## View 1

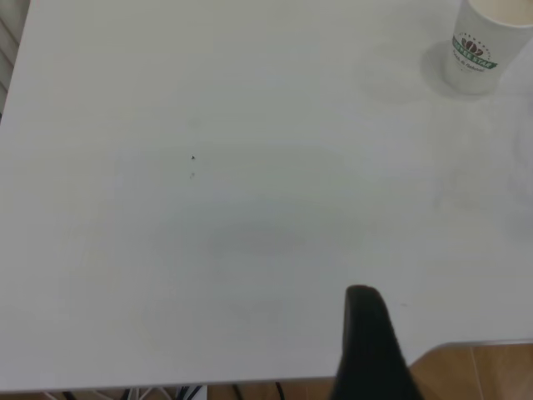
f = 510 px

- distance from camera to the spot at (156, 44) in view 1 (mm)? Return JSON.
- {"estimate_mm": 626}
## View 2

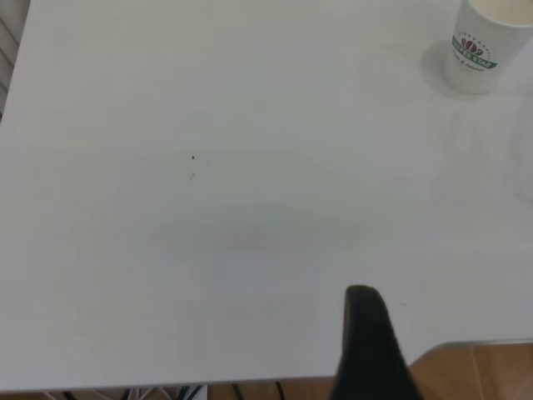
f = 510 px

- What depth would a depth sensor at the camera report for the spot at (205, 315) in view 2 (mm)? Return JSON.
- {"estimate_mm": 481}
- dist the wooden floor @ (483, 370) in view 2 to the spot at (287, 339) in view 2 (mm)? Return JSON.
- {"estimate_mm": 1129}
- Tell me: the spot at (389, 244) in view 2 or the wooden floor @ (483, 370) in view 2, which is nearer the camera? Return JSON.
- {"estimate": "spot at (389, 244) in view 2"}
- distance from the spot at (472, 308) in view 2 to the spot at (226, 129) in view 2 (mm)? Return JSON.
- {"estimate_mm": 312}
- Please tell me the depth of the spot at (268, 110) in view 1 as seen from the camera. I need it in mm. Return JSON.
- {"estimate_mm": 582}
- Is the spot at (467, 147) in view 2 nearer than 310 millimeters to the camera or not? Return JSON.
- {"estimate": false}
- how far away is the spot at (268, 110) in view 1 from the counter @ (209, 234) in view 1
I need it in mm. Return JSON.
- {"estimate_mm": 163}
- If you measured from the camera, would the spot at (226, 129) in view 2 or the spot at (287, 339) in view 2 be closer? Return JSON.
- {"estimate": "spot at (287, 339) in view 2"}
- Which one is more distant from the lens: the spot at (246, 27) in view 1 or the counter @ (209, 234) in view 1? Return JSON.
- {"estimate": "spot at (246, 27) in view 1"}
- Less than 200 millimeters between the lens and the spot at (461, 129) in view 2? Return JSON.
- {"estimate": false}
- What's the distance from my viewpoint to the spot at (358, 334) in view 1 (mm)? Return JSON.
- {"estimate_mm": 102}
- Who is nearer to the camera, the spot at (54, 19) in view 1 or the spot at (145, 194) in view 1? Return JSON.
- {"estimate": "spot at (145, 194) in view 1"}
